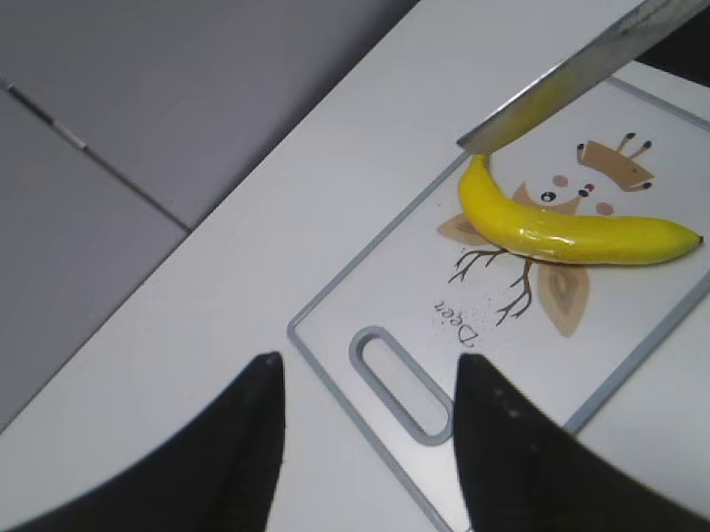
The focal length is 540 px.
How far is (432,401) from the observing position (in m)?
0.425

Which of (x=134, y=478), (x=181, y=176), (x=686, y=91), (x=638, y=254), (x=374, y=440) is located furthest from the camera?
(x=181, y=176)

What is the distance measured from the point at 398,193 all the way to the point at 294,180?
0.401 ft

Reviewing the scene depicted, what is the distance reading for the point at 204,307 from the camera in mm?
546

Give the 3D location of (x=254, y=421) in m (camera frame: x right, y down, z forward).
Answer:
(-0.018, 0.030, 0.094)

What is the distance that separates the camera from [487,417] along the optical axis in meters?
0.094

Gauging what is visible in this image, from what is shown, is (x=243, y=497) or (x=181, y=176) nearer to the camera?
(x=243, y=497)

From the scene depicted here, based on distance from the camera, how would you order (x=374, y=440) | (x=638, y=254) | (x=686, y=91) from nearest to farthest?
(x=638, y=254) < (x=374, y=440) < (x=686, y=91)

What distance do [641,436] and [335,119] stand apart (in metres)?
0.412

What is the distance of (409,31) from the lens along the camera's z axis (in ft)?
2.011

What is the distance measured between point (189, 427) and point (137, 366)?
1.654 ft

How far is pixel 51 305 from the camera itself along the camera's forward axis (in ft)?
1.761

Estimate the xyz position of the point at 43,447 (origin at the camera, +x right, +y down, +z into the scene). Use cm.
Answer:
(-31.0, 19.6, 54.2)

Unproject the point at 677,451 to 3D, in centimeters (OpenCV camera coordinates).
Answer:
(20.8, 13.2, 35.8)

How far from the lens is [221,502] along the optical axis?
7.6 centimetres

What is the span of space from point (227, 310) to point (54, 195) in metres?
0.183

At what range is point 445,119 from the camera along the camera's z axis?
54.2cm

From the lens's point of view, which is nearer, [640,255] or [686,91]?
[640,255]

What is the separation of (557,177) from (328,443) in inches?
11.54

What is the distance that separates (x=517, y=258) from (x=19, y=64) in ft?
1.356

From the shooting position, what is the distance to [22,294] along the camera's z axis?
1.672ft

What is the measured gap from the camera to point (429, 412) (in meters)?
0.421

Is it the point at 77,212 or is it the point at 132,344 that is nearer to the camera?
the point at 77,212
